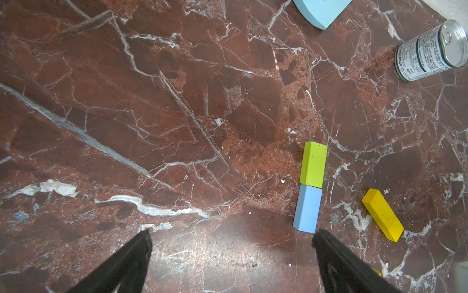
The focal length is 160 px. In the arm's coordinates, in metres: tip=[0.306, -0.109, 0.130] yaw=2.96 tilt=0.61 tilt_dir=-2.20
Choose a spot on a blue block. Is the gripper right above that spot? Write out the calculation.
Blue block: at (308, 208)
Going straight down, the gripper lands at: (205, 195)
Offset right in the picture: about 0.143 m
Offset up in the picture: about -0.022 m
Picture right, in the arm's axes = (cos(yaw), sin(yaw)) = (cos(2.96), sin(2.96)) = (-0.984, 0.181)
Picture up, in the arm's axes = (-sin(yaw), cos(yaw)) = (-0.181, -0.984)
Move = offset right * picture right + offset up * picture up = 0.143 * (-0.984, 0.181) + (-0.022) * (-0.181, -0.984) = (-0.137, 0.048) m
New position = tip + move = (0.306, -0.109) + (-0.137, 0.048) = (0.169, -0.061) m
Distance to move = sqrt((-0.137)^2 + 0.048^2) = 0.145 m
Lined up (within 0.02 m)? 0.145 >= 0.02, so no
